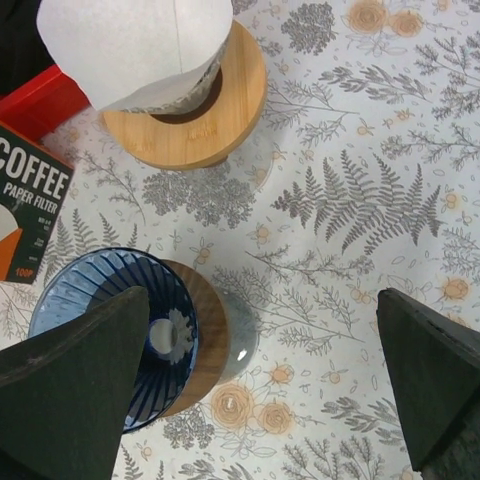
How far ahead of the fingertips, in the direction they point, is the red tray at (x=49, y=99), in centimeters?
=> I'd say 30.3 centimeters.
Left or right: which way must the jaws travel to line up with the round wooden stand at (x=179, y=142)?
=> For the round wooden stand at (x=179, y=142), it's left.
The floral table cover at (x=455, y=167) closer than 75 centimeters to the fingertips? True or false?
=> True
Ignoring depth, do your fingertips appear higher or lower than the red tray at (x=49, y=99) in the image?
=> In the image, the fingertips appear lower than the red tray at (x=49, y=99).
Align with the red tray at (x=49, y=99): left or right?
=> I'm going with left.
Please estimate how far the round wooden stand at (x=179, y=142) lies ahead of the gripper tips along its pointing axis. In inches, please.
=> The round wooden stand at (x=179, y=142) is 6.2 inches ahead.
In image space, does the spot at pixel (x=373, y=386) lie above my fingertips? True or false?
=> False.
